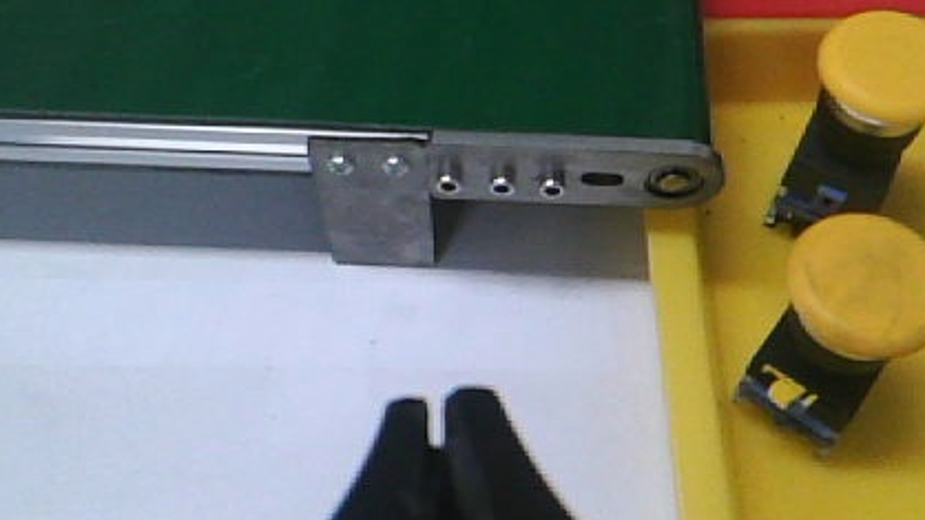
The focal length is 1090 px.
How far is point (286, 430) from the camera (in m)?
0.33
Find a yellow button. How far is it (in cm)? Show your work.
Location: (870, 290)
Endpoints: (869, 215), (869, 359)
Size in pixels = 359 - 215 = 144 px
True size ≈ 3.7 cm
Distance from the camera = focal length * true size / size in pixels = 1090 * 3.7 / 144 = 28.0 cm
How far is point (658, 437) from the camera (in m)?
0.32
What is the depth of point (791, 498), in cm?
30.9
